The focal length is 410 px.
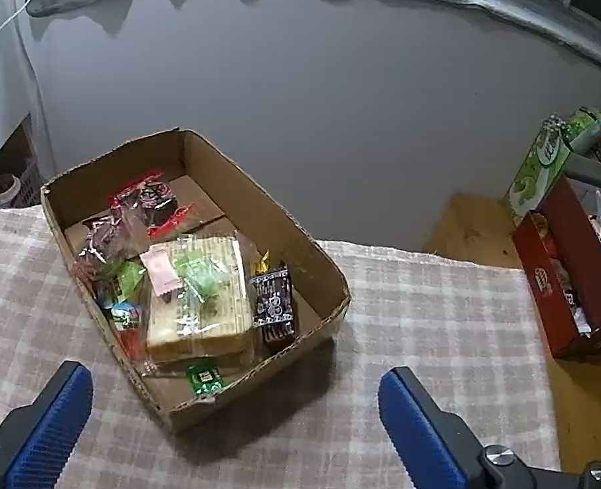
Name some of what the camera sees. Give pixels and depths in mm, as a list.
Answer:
- cardboard box [327, 264]: 322 mm
- bread pack [201, 303]: 296 mm

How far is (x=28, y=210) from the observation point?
1.266ft

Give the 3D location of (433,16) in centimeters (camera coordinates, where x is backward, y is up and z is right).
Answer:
(-61.0, 39.1, 24.6)

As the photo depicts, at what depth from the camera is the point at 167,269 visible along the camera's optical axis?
31.6 centimetres

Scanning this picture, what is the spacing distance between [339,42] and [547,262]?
22.27 inches

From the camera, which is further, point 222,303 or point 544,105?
point 544,105

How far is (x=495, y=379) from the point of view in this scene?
34.0 cm

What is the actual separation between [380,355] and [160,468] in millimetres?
202

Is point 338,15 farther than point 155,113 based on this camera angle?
No

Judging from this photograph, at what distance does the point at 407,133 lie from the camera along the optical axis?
2.611 feet

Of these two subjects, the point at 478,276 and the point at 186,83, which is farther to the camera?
the point at 186,83

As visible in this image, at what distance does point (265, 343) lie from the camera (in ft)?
0.983

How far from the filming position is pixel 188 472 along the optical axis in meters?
0.254

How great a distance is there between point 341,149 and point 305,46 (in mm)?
237

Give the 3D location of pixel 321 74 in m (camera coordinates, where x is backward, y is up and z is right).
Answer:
(-0.705, 0.308, 0.047)

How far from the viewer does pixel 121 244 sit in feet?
1.070

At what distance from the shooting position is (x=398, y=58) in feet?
2.218

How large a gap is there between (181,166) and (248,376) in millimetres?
274
